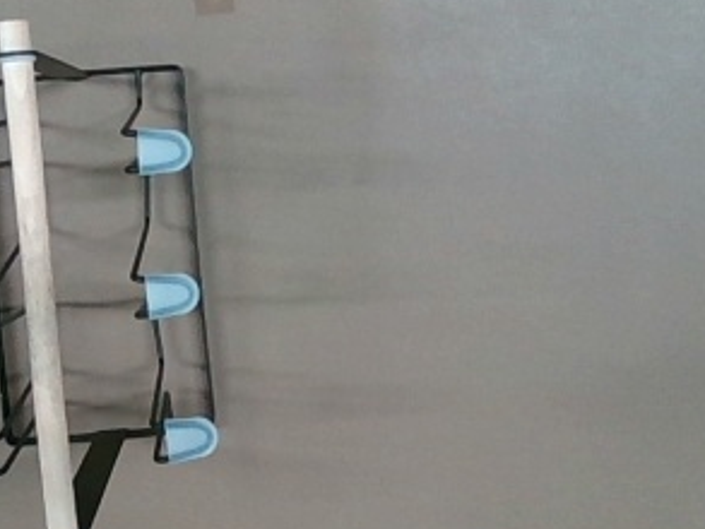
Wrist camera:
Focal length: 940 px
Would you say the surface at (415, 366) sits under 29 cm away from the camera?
no
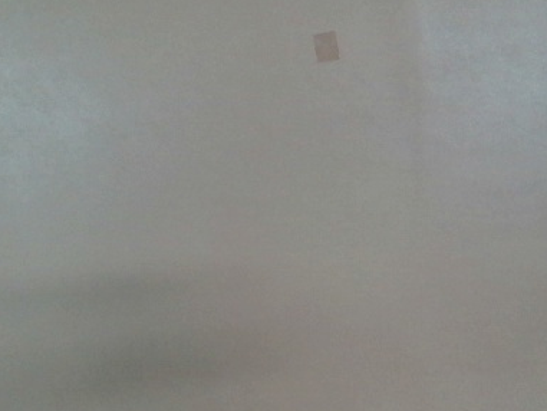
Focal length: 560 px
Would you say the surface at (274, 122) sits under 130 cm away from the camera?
yes
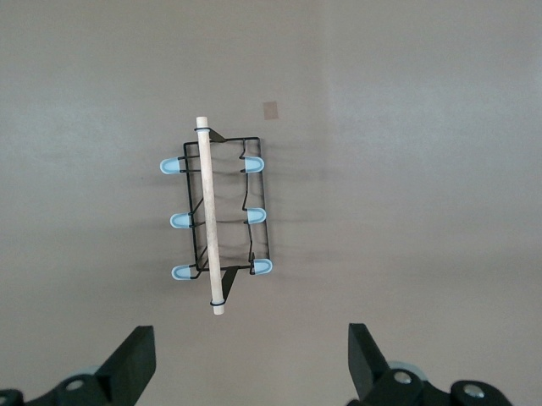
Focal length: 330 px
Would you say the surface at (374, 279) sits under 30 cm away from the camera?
no
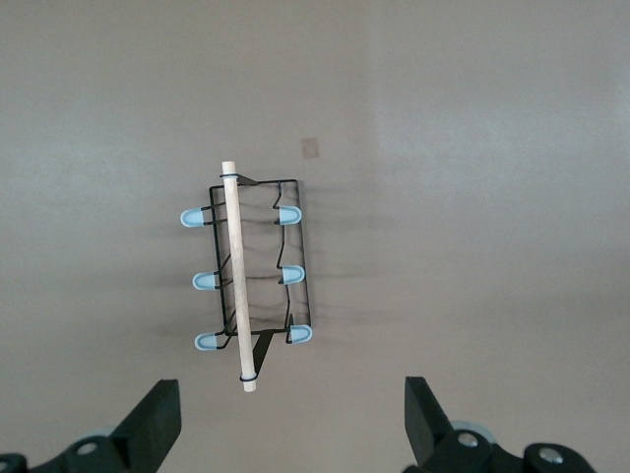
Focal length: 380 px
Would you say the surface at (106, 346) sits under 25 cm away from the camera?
no
